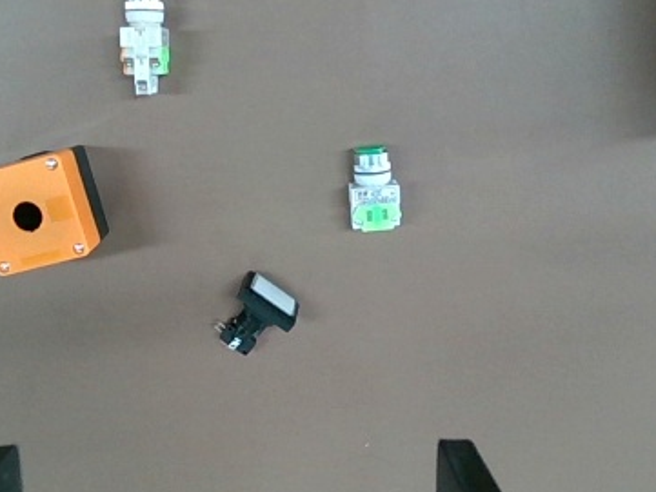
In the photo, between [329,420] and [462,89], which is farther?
[329,420]

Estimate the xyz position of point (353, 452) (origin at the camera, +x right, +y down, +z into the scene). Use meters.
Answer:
(0.021, 0.178, 0.627)

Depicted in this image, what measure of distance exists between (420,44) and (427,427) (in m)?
0.32

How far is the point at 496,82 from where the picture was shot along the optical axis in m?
0.55

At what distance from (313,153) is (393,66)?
0.09 meters

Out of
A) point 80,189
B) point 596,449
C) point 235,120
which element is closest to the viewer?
point 80,189

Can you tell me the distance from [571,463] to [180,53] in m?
0.48

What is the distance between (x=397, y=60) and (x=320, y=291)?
0.641 ft

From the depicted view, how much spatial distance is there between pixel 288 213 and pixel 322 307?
0.09 m

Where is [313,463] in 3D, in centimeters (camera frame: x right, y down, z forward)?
(-1.4, 18.9, 62.8)

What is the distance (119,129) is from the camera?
0.54m

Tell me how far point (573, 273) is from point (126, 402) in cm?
39.0

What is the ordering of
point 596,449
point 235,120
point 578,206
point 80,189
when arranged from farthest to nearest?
1. point 596,449
2. point 578,206
3. point 235,120
4. point 80,189

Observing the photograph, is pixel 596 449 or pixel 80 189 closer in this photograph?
pixel 80 189

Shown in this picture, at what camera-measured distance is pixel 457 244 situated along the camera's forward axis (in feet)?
1.91

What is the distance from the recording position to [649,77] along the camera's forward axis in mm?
557

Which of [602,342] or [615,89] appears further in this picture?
[602,342]

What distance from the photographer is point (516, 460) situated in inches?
25.14

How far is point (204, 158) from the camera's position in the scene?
21.69 inches

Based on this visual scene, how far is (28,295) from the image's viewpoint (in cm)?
57.2

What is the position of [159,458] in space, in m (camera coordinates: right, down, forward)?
(-0.148, 0.185, 0.618)

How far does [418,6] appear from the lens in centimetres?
53.0

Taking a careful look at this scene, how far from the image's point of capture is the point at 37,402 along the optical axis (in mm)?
597
